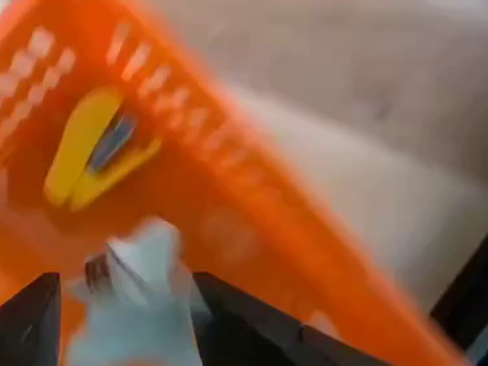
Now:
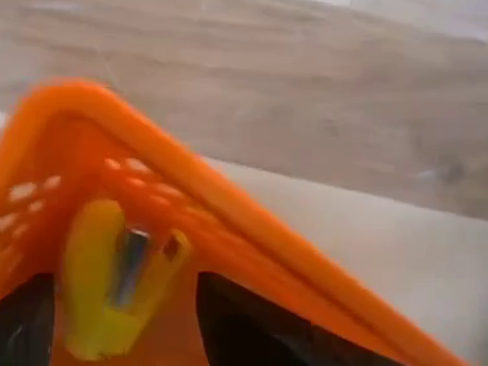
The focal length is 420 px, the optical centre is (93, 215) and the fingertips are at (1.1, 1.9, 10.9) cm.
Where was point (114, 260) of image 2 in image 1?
[101, 140]
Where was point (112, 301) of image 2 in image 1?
[91, 170]
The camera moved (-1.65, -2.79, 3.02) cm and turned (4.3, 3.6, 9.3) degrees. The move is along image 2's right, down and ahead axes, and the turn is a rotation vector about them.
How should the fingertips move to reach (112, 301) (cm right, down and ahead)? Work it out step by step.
Match in image 1: (91, 170)
Lens distortion: small
With the camera's turn undone = (91, 170) rotated by (-4.3, -3.6, -9.3) degrees = (60, 205)
Parallax in y = 205 - 301 = -96 px
Pixels from centre = 205 - 215 = -10 px
Depth = (focal length * move down - pixels from centre * move ahead) / parallax = (420 * (-2.79) - (-10) * 3.02) / (-96) = (-1171.8 - (-30.2)) / (-96) = -1141.6 / (-96) = 11.9 cm
Right of the camera = (x - centre x) * depth / focal length = (112 - 93) * 11.9 / 420 = 0.5 cm
Down from the camera = (y - centre y) * depth / focal length = (301 - 215) * 11.9 / 420 = 2.4 cm
Offset = (right, down, depth) - fingertips = (0.5, 2.4, 11.9) - (1.1, 1.9, 10.9) = (-0.6, 0.5, 1.0) cm
If I closed now, would that point be between the fingertips? maybe
